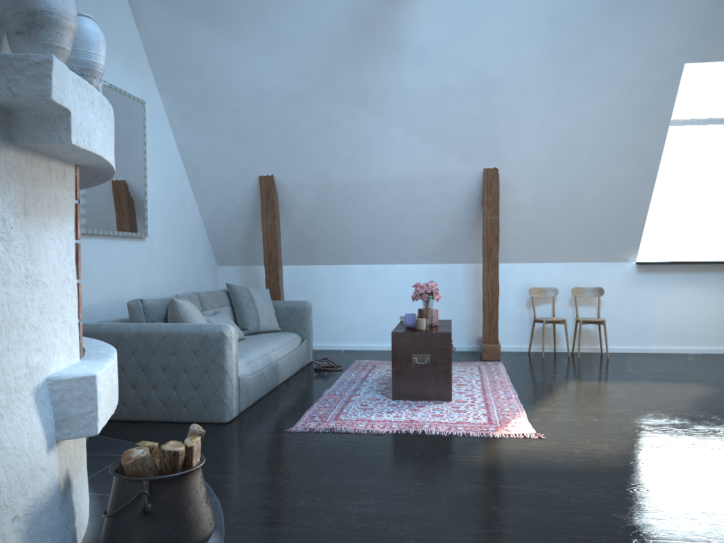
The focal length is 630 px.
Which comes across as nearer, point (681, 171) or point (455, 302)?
point (455, 302)

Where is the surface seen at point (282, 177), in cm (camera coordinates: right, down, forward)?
(-80, -94, 630)

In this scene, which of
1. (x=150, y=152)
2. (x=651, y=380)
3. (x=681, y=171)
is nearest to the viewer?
(x=651, y=380)

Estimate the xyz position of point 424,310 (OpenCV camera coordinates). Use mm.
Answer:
(478, 300, 4791)

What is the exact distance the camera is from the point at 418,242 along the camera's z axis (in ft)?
21.9

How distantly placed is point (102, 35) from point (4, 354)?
3.56ft

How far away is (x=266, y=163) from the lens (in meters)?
6.20

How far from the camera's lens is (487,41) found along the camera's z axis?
5175mm

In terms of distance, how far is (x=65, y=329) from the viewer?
216cm

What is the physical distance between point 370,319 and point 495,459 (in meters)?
3.89

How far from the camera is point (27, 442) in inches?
71.7

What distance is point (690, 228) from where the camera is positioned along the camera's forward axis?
21151 millimetres

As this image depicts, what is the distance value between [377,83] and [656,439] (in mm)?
3623

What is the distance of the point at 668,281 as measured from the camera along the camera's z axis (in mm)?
6509

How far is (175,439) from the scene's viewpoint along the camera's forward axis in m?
3.57

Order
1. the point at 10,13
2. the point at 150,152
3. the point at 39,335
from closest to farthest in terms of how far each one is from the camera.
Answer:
the point at 10,13 < the point at 39,335 < the point at 150,152

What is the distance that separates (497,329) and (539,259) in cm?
98

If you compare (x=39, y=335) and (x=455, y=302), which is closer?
(x=39, y=335)

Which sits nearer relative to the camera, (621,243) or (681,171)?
(621,243)

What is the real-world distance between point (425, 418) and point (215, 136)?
11.7 feet

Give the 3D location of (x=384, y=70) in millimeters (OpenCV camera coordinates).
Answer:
(199, -1742, 5431)

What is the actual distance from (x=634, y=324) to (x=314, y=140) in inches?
150

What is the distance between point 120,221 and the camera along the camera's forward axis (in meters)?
5.05
